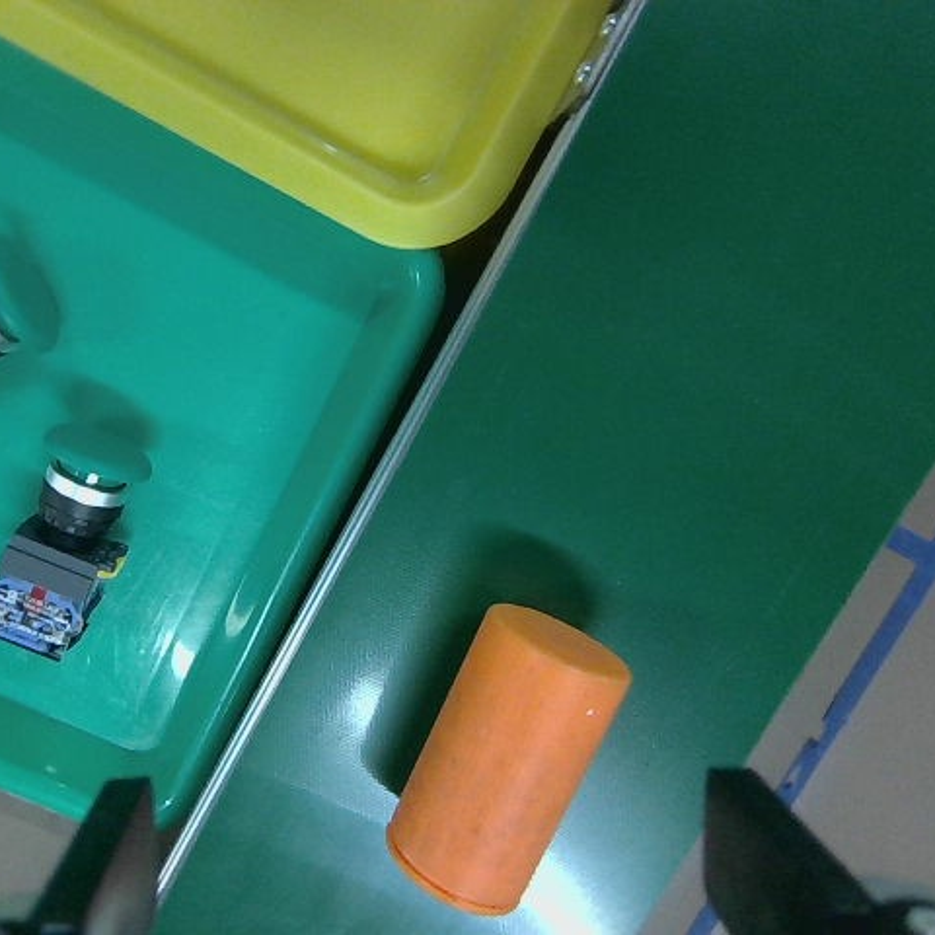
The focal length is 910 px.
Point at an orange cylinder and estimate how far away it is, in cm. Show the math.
Location: (523, 721)
Edges: (436, 894), (569, 627)
Size in pixels = √((569 - 436)² + (894 - 627)²) = 298 px
Actual size ≈ 8.7 cm
Depth = focal length × actual size / size in pixels = 910 × 8.7 / 298 = 26.6 cm
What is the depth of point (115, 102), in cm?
30.7
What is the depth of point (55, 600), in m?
0.319
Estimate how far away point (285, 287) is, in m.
0.330
